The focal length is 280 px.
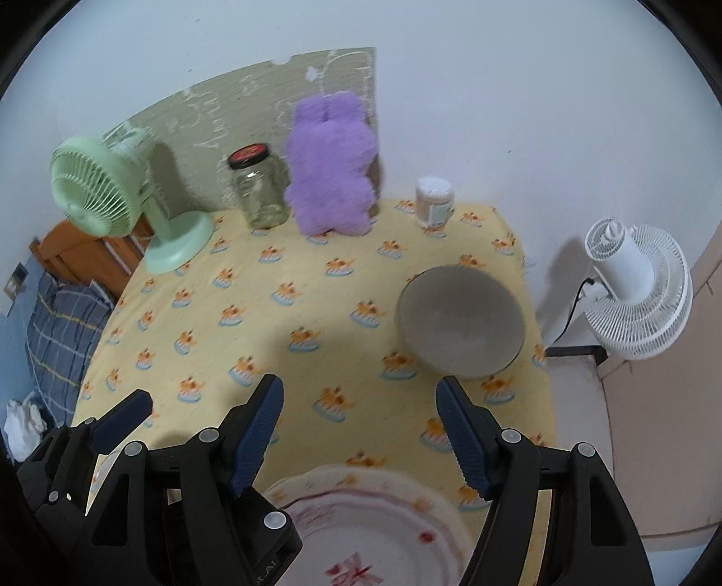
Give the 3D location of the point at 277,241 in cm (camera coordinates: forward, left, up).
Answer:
(43.2, 13.3, 11.0)

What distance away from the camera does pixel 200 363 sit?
0.32 metres

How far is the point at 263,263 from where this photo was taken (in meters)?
0.41

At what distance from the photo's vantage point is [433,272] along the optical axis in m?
0.28

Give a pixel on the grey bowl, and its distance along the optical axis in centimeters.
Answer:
(460, 327), 24.9 centimeters

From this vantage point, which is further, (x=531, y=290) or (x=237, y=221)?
(x=531, y=290)

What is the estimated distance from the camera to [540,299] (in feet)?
2.20

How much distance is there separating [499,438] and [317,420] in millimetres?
228

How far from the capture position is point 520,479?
0.178 feet

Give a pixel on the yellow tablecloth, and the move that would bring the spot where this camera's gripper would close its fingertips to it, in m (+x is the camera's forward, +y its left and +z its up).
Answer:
(280, 325), offset (0.210, 0.099, 0.016)

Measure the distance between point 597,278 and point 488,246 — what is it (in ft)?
0.84

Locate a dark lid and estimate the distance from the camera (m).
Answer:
[249, 156], 0.349 m

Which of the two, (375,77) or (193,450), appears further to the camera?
(375,77)

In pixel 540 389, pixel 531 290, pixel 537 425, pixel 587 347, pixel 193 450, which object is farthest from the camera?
pixel 587 347

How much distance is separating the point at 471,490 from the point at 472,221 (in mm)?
400

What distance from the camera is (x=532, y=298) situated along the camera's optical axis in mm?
670

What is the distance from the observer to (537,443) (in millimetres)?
228

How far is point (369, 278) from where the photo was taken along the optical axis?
37.0 cm

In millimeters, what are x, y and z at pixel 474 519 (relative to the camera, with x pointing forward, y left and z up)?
(194, -111, -203)

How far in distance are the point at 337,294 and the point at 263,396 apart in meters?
0.27
